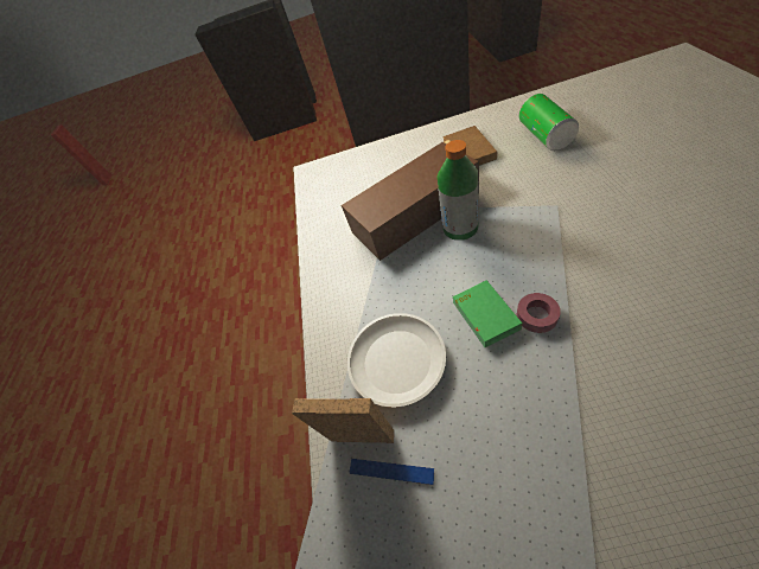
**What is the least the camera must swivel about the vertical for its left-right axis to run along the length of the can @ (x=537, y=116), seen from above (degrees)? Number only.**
76

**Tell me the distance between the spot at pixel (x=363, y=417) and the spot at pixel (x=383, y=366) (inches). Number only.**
6.1

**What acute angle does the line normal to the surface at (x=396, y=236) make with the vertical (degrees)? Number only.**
90

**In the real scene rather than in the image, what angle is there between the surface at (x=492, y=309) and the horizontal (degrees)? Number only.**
0

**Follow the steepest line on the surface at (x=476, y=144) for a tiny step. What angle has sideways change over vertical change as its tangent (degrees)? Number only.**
90

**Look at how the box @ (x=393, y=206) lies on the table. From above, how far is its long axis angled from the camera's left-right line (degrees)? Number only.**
34

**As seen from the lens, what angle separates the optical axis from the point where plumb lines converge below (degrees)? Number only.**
38

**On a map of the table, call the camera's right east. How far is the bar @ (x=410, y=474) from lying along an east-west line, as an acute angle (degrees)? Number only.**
8

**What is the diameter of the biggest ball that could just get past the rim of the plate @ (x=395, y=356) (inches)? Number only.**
5.4

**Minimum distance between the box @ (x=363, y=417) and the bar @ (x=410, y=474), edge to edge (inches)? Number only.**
0.8

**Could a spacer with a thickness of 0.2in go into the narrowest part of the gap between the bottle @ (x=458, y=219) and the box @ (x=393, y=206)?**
Yes.

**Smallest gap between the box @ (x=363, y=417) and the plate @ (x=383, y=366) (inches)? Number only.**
1.0

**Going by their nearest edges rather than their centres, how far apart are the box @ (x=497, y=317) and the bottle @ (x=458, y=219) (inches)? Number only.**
4.3

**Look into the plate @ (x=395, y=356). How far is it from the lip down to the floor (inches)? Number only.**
0.6

